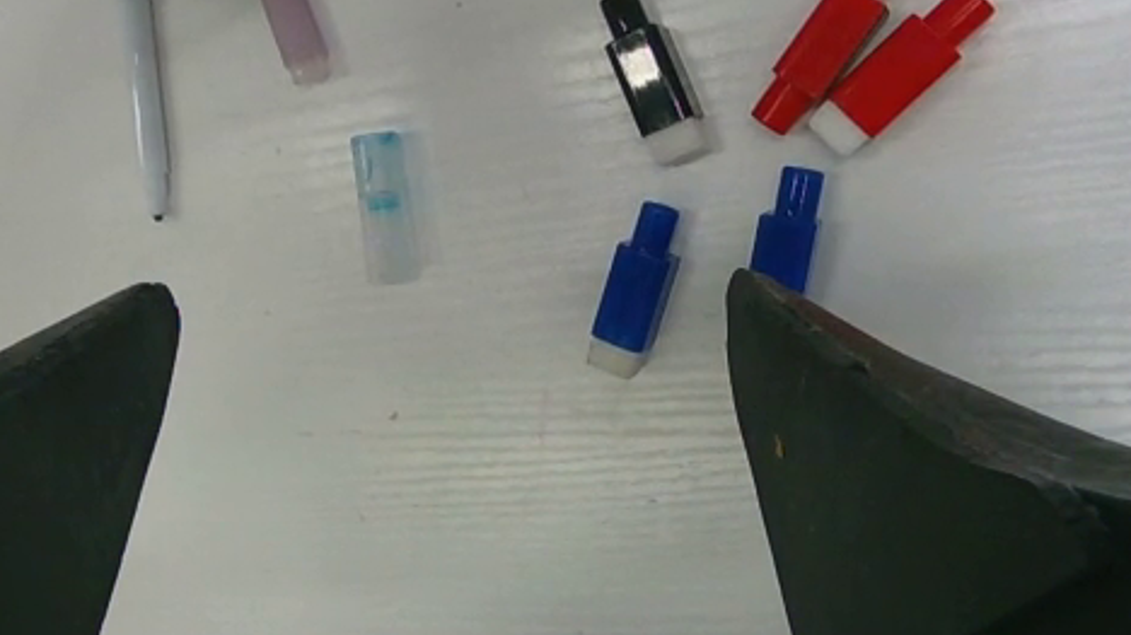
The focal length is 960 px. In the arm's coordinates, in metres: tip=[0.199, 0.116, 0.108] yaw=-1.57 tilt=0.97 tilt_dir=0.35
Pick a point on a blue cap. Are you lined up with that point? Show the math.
Blue cap: at (646, 269)
Going straight down, the gripper lands at: (613, 267)
Error right in the picture ~ 0.008 m
Error up in the picture ~ 0.000 m
Picture right, in the arm's axes = (cos(yaw), sin(yaw)) = (cos(-1.57), sin(-1.57)) = (0.001, -1.000)
Picture up, in the arm's axes = (-sin(yaw), cos(yaw)) = (1.000, 0.001)
Move = error right * picture right + error up * picture up = 0.008 * (0.001, -1.000) + 0.000 * (1.000, 0.001) = (0.000, -0.008) m
Target = tip + move = (0.199, 0.116) + (0.000, -0.008) = (0.199, 0.108) m
Distance to move = sqrt(0.000**2 + (-0.008)**2) = 0.008 m
Lined up (within 0.02 m)? 0.008 < 0.02, so yes
